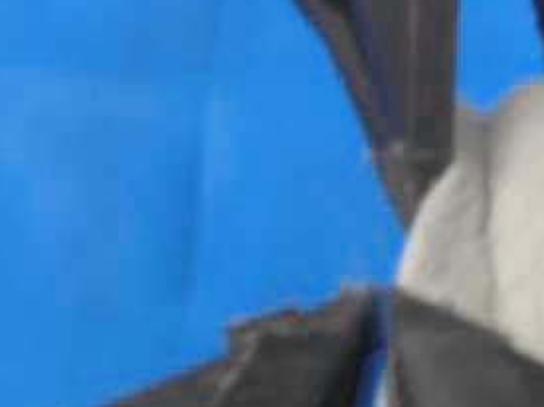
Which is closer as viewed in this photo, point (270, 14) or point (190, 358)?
point (190, 358)

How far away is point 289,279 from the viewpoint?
0.468 m

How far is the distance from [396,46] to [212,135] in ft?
0.868

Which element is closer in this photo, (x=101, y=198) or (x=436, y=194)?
(x=436, y=194)

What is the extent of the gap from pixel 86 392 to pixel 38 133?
0.139 metres

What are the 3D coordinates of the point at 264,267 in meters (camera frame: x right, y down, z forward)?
(-0.003, 0.024, 0.473)

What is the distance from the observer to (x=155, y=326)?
1.505ft

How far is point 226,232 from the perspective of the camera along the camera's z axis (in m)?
0.489

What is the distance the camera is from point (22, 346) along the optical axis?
18.08 inches

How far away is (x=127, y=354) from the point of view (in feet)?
1.481

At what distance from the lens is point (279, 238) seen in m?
0.483

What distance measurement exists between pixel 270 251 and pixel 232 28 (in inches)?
5.44

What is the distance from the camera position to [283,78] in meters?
0.549

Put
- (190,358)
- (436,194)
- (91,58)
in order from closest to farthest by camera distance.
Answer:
(436,194) < (190,358) < (91,58)

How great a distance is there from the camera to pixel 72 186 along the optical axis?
51.5 centimetres

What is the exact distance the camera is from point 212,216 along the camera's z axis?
49.5 cm

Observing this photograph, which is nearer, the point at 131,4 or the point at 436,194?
the point at 436,194

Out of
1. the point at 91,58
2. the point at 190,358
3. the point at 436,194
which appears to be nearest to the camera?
the point at 436,194

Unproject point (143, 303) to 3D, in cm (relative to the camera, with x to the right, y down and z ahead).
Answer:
(-4.6, 3.6, 46.7)

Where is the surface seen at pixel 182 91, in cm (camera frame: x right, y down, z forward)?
(-3.7, -4.7, 55.0)

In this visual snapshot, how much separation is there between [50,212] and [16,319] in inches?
2.09

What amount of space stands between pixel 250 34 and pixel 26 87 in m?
0.098

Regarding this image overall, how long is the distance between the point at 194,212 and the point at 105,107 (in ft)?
0.252
